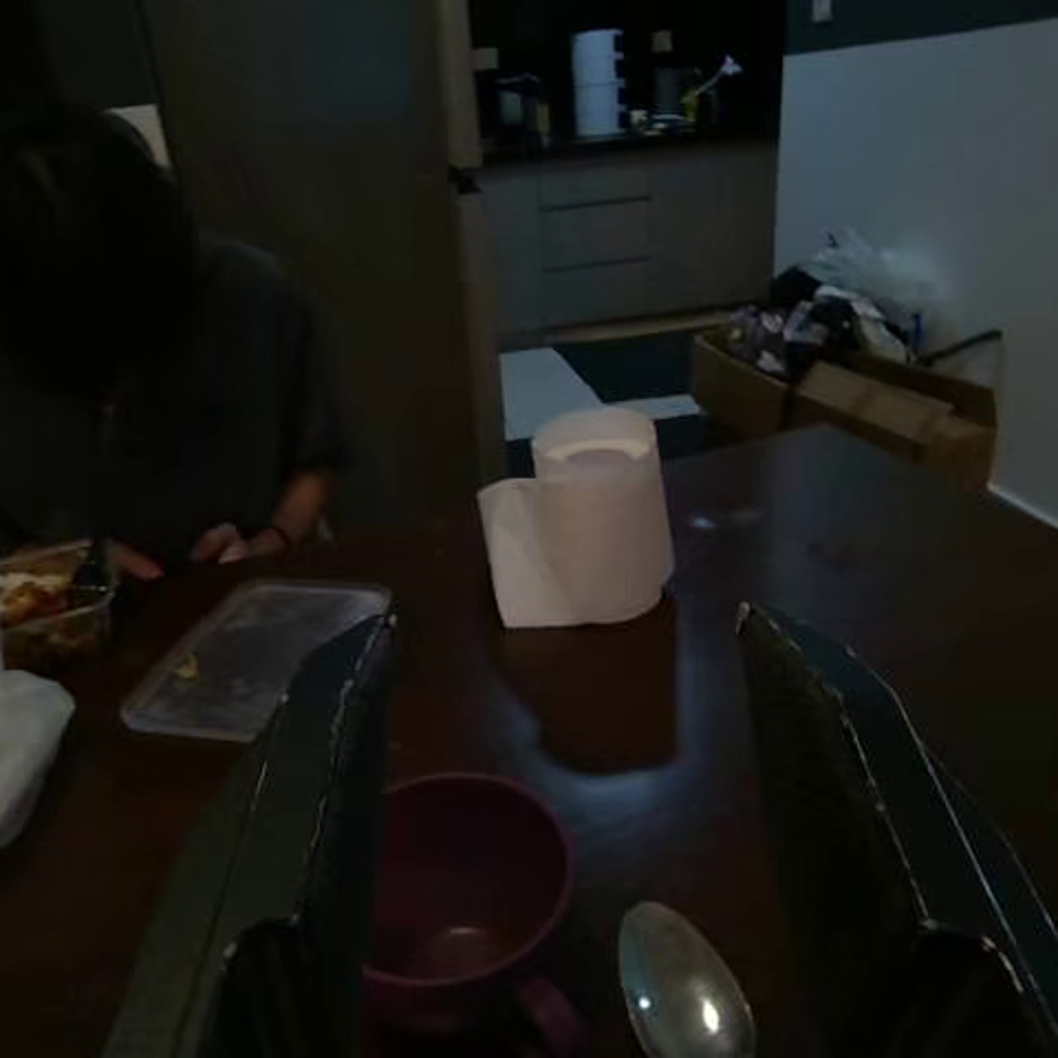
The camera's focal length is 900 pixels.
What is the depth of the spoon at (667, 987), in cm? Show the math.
Real size ≈ 3.7 cm
Endpoints: (627, 999), (728, 970)
Size in the image = √((728 − 627)² + (999 − 970)²) = 105 px
Depth = focal length × real size / size in the image = 900 × 3.7 / 105 = 31.7 cm
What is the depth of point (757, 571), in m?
0.60
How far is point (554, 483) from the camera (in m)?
0.53
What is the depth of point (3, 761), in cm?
42.9
